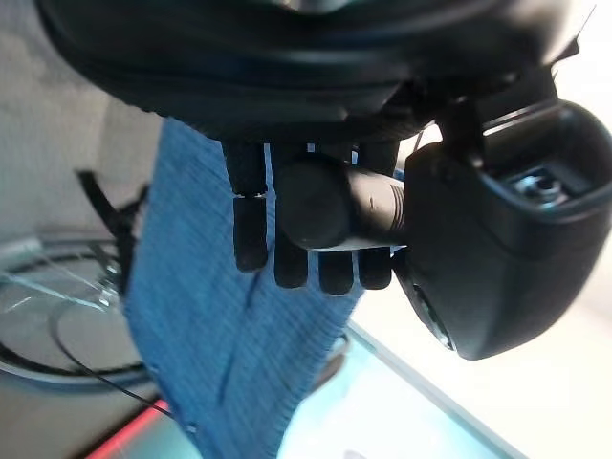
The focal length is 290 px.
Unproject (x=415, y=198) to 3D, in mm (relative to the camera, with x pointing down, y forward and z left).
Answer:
(-10, 70, -22)

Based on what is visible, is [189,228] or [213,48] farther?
[189,228]

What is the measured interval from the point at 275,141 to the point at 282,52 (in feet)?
0.104

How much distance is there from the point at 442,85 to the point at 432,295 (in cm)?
4.9

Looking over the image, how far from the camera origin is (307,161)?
0.290ft

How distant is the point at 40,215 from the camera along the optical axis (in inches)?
24.72

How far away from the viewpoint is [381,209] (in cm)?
9.3

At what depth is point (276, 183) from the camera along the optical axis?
0.310 ft

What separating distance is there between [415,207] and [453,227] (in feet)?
0.037

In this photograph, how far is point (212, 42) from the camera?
1.82 inches

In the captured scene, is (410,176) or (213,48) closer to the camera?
(213,48)

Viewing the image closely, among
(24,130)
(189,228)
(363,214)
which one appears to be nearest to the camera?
(363,214)

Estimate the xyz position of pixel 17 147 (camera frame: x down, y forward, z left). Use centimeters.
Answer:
(-17.9, 55.4, 59.6)

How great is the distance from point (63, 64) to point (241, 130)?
74.9 cm

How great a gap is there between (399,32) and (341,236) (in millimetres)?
54

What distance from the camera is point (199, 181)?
0.807ft

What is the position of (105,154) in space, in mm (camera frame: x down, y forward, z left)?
(-197, 670, 504)

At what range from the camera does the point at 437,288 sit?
73 mm

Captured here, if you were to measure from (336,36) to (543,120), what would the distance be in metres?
0.041

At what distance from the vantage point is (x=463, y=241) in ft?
0.201

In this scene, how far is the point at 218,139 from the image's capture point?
79 millimetres

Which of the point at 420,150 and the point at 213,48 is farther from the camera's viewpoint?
the point at 420,150

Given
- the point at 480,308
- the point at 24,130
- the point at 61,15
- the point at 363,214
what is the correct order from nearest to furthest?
1. the point at 61,15
2. the point at 480,308
3. the point at 363,214
4. the point at 24,130
